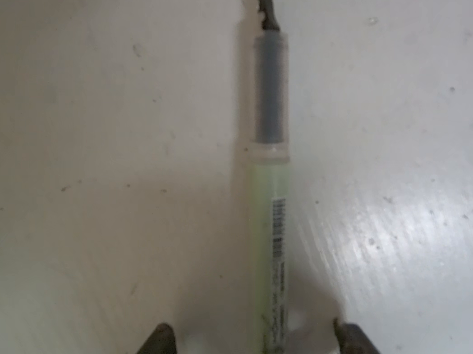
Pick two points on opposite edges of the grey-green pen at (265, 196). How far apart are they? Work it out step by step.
Actual size ≈ 1.1 cm
Opposite edges: (250, 196), (287, 196)
Size in the image = 287 - 250 = 37 px
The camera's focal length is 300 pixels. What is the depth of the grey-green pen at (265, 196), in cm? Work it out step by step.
Distance from the camera = focal length · actual size / size in the image = 300 · 1.1 / 37 = 8.9 cm
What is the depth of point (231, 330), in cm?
10.1
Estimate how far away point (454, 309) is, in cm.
9.6
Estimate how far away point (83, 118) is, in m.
0.09
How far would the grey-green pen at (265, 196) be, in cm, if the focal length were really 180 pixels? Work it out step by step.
Distance from the camera = focal length · actual size / size in the image = 180 · 1.1 / 37 = 5.4 cm
